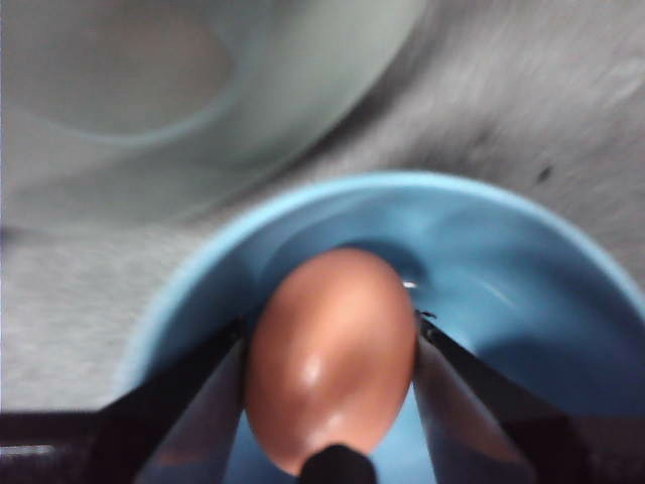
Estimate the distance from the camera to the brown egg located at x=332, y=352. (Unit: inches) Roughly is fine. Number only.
4

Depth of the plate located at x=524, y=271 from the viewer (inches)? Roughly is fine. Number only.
4

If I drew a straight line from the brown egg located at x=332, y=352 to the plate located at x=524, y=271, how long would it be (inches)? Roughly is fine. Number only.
2

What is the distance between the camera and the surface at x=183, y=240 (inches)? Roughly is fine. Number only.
6

